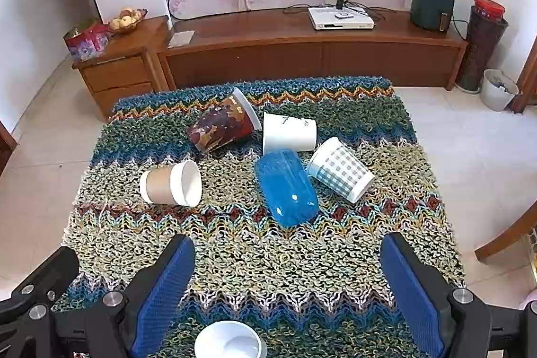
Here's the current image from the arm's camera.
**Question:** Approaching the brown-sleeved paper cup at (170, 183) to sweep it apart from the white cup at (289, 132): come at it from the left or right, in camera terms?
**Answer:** right

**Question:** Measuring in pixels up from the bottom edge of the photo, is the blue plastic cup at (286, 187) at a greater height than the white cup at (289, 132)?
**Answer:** no

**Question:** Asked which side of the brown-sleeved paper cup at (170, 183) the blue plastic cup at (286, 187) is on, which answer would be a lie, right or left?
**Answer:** left

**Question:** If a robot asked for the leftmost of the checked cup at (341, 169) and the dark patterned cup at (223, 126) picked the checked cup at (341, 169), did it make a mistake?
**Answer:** yes

